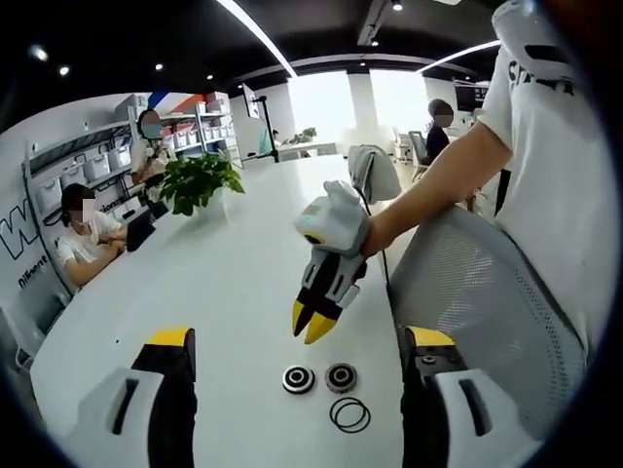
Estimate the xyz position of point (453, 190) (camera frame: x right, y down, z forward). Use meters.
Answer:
(0.218, -0.069, 0.243)

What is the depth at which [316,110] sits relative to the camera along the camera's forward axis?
4932mm

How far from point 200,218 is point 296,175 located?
67.0 centimetres

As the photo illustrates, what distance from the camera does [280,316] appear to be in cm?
34.5

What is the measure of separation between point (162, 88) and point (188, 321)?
4.346m

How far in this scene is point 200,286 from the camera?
450 mm

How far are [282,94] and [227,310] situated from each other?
6.101m

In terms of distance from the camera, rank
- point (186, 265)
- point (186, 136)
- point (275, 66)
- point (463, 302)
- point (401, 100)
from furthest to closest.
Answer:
1. point (401, 100)
2. point (275, 66)
3. point (186, 136)
4. point (186, 265)
5. point (463, 302)

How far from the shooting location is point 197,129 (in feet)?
9.360

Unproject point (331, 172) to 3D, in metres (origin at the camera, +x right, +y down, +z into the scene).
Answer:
(0.153, -0.396, 1.208)

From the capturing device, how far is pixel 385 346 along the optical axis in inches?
10.14

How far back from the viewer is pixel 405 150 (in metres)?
4.416

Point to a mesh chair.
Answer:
(486, 293)

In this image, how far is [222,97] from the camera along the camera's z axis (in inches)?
153.13

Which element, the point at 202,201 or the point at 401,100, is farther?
the point at 401,100

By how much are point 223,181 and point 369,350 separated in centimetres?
77.7

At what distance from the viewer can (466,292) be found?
19.5 cm

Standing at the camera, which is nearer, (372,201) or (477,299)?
(477,299)
